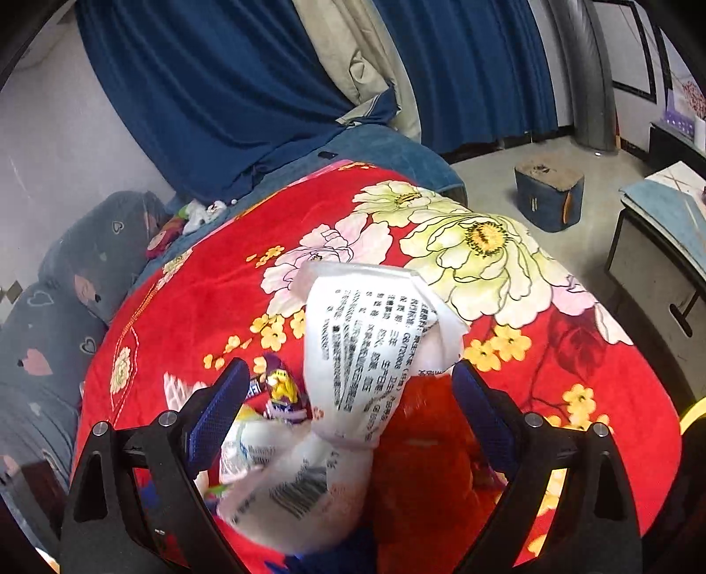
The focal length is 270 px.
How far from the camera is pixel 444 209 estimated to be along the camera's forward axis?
11.23 inches

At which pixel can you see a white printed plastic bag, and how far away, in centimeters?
(353, 362), 10.7 centimeters

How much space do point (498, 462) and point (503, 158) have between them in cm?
193.3

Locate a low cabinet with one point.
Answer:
(659, 251)

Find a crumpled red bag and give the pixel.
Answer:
[424,442]

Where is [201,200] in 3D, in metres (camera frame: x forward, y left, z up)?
(1.207, 0.778, 0.465)

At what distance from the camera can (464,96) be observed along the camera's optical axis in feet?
4.053

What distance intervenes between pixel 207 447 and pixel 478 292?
8.03 inches

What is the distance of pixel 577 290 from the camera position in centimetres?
15.7

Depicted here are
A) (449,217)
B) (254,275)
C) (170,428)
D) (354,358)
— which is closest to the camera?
(170,428)

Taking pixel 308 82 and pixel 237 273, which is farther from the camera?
pixel 308 82

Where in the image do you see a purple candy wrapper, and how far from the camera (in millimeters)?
(283, 389), 169 millimeters

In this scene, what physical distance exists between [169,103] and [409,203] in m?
1.557

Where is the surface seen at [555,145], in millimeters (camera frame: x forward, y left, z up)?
(1358, -1521, 1074)

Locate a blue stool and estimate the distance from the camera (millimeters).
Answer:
(550, 194), 806 millimeters

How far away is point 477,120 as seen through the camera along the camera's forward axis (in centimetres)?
135.1

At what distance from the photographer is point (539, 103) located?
1.184m

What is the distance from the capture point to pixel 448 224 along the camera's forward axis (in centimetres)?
25.4

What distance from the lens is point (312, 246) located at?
352mm

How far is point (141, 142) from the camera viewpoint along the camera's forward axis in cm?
105.3

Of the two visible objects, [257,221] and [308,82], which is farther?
[308,82]

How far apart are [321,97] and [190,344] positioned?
56.23 inches
